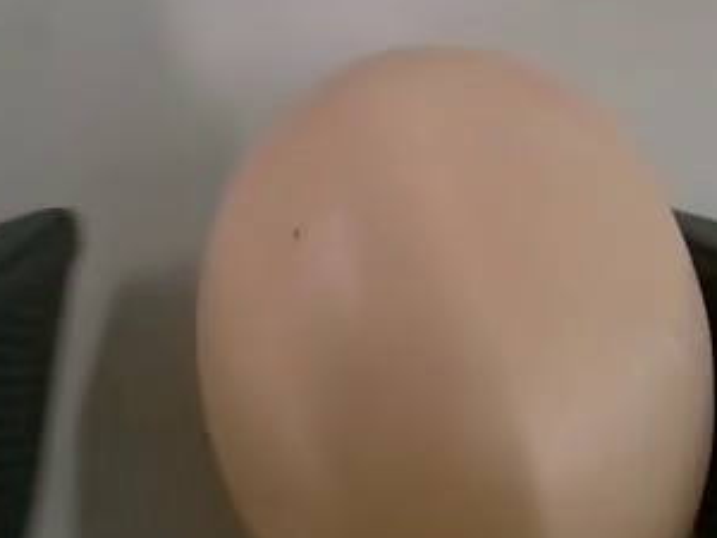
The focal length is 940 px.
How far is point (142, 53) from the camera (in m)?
0.123
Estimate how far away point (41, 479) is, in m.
0.090
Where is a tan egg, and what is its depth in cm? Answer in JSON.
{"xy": [457, 381], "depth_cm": 6.5}
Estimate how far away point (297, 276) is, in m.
0.071
